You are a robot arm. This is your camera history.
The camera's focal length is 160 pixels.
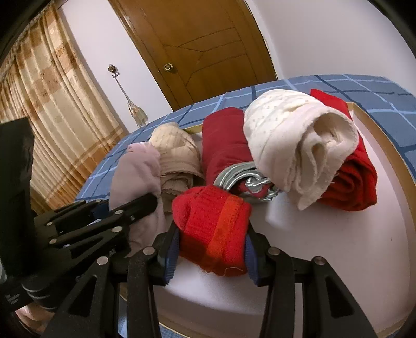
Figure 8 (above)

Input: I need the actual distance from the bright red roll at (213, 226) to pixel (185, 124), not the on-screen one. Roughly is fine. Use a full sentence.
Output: In the real scene, the bright red roll at (213, 226) and pixel (185, 124) are separated by 13 inches, point to point.
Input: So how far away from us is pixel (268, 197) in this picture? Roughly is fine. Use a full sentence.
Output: The range from the camera to pixel (268, 197) is 5 inches.
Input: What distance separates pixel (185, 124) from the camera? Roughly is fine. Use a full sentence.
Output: Relative to the camera, pixel (185, 124) sits at a depth of 15 inches.
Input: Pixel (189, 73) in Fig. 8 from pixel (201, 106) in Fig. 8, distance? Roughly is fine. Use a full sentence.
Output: The distance separating pixel (189, 73) in Fig. 8 and pixel (201, 106) in Fig. 8 is roughly 33 inches.
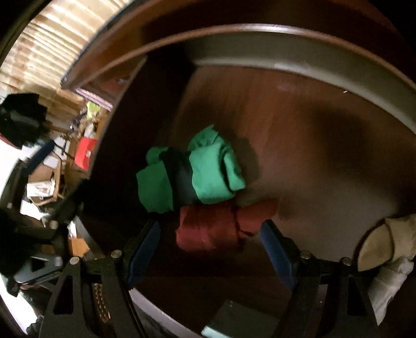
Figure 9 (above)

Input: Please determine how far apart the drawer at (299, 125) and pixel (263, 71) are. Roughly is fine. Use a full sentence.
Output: The distance separating the drawer at (299, 125) and pixel (263, 71) is roughly 3 inches.
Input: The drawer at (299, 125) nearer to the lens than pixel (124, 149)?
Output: Yes
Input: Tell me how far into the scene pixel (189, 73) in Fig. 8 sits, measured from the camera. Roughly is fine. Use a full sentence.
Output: The camera is separated from pixel (189, 73) in Fig. 8 by 40 inches.
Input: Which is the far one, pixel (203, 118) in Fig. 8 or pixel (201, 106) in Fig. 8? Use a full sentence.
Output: Between pixel (201, 106) in Fig. 8 and pixel (203, 118) in Fig. 8, the one that lies farther from the camera is pixel (201, 106) in Fig. 8.
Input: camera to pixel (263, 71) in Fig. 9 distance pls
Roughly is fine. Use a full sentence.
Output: The range from the camera to pixel (263, 71) in Fig. 9 is 7 inches.
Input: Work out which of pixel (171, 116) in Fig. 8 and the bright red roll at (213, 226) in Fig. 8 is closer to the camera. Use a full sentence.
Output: Comparing pixel (171, 116) in Fig. 8 with the bright red roll at (213, 226) in Fig. 8, the nearer to the camera is the bright red roll at (213, 226) in Fig. 8.
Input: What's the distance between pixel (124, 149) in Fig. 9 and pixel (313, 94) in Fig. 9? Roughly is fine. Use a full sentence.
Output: A string stretched from pixel (124, 149) in Fig. 9 to pixel (313, 94) in Fig. 9 would measure 9 inches.
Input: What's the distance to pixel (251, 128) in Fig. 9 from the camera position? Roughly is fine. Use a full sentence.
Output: Along the camera's viewing axis, pixel (251, 128) in Fig. 9 is 7 inches out.
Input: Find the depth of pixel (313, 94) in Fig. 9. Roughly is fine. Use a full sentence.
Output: Relative to the camera, pixel (313, 94) in Fig. 9 sits at a depth of 6 inches.
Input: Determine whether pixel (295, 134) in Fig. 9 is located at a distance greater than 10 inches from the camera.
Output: No
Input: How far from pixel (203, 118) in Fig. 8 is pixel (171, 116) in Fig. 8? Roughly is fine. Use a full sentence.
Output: The distance from pixel (171, 116) in Fig. 8 to pixel (203, 118) in Fig. 8 is 7 inches.
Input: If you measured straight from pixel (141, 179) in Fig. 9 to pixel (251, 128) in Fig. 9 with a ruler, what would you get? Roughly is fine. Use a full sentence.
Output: The 3D distance between pixel (141, 179) in Fig. 9 and pixel (251, 128) in Fig. 9 comes to 5 inches.
